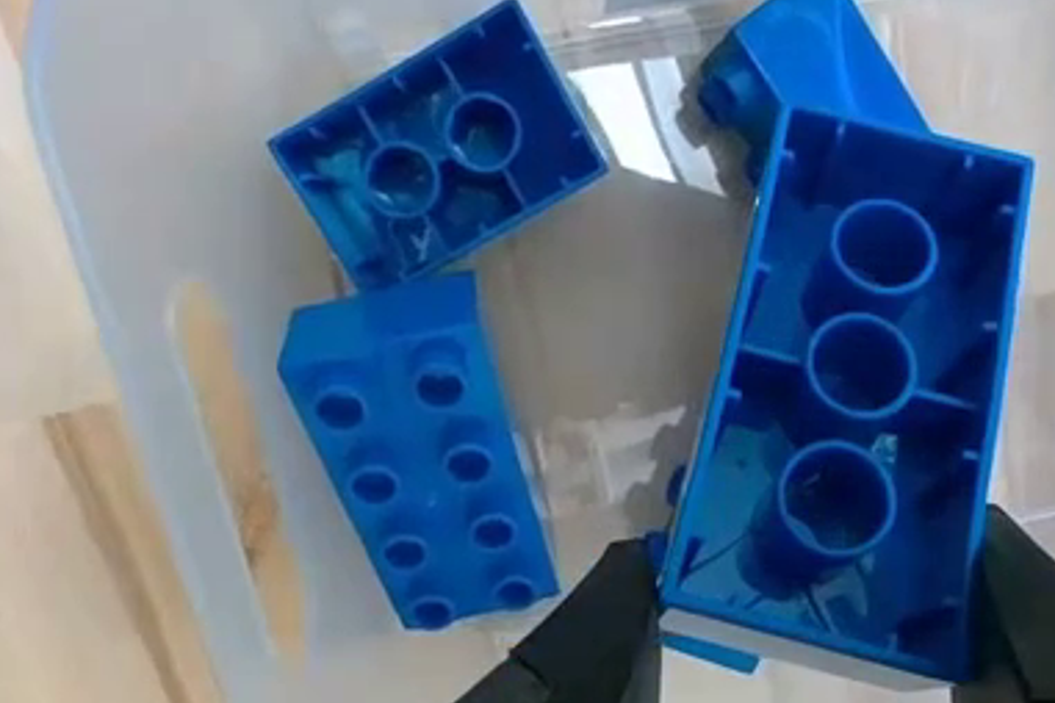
Teleop here, how wide is the blue block located at (449, 150) so I can set the jaws?
Options: 31 mm | 16 mm
-> 31 mm
length the blue block located at (449, 150) please
Options: 125 mm | 76 mm | 205 mm | 47 mm
-> 47 mm
